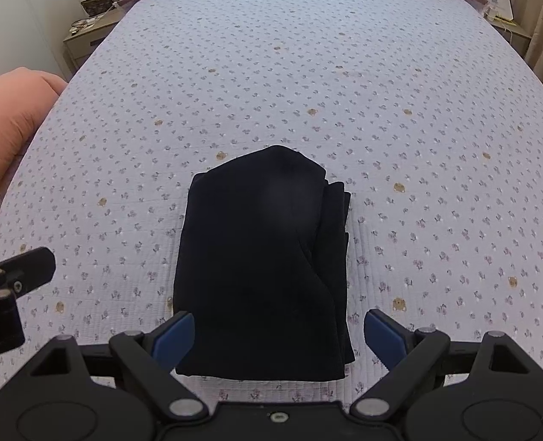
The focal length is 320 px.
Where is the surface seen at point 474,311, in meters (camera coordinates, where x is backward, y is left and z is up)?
(-0.400, -0.312, -0.137)

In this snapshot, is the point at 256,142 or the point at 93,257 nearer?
the point at 93,257

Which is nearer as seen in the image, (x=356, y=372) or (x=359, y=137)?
(x=356, y=372)

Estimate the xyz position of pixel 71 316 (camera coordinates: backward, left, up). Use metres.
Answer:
(-0.438, 0.339, -0.156)

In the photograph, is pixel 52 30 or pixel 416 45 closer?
pixel 416 45

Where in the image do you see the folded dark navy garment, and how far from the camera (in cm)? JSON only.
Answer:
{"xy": [260, 272], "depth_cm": 37.6}

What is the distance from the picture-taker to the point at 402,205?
0.51 m

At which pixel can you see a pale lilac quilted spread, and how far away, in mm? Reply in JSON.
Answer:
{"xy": [405, 89], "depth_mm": 724}

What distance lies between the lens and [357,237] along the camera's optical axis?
47.9 centimetres

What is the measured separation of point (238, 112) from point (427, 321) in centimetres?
56.7

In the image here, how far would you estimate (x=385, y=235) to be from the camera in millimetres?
478

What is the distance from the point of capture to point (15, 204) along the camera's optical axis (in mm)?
575

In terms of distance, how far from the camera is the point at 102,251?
49.3cm

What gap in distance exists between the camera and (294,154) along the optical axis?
1.547ft

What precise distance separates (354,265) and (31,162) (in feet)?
2.66

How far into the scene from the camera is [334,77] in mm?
751

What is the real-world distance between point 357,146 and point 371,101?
0.19 meters

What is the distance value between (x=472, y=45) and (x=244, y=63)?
853 mm

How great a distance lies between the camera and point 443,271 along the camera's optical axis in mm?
439
